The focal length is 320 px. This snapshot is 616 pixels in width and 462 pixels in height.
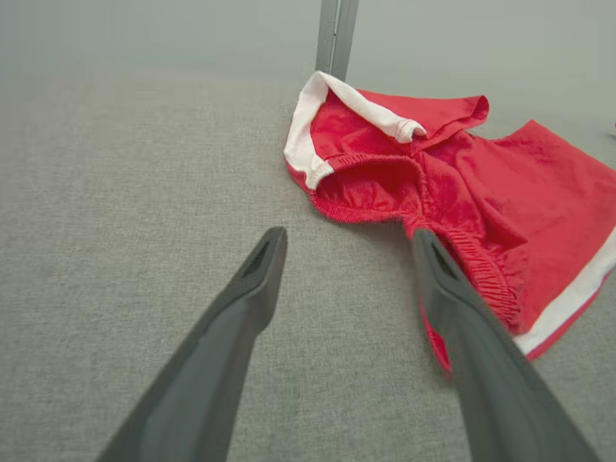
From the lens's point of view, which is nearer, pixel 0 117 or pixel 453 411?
pixel 453 411

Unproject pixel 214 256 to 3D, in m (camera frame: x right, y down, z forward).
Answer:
(-0.055, 0.015, 0.195)

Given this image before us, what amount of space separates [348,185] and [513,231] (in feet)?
0.362

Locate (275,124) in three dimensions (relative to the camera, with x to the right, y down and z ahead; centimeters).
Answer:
(-3.1, -10.5, 30.6)

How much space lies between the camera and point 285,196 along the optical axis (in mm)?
233

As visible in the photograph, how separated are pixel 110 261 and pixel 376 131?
0.216 metres

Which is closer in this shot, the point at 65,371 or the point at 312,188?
the point at 65,371

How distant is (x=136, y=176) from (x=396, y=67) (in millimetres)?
661

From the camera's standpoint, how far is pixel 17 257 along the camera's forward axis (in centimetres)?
18.6

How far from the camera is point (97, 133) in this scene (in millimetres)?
274

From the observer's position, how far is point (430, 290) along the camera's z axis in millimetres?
81

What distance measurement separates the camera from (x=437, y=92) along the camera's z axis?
2.398 feet

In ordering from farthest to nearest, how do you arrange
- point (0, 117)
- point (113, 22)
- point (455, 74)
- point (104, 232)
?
point (455, 74) > point (113, 22) > point (0, 117) > point (104, 232)

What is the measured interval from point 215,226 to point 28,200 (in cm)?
12.5

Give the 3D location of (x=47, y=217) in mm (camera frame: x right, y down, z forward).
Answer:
(-163, -8, 206)

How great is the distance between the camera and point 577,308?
184mm

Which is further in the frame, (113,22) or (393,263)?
(113,22)

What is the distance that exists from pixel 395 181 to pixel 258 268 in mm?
162

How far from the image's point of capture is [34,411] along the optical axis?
14.1 cm

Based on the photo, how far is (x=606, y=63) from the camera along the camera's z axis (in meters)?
0.694

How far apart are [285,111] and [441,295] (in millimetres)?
293

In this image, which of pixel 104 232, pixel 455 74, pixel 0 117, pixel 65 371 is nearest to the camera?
pixel 65 371

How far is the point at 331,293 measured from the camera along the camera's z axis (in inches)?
7.27
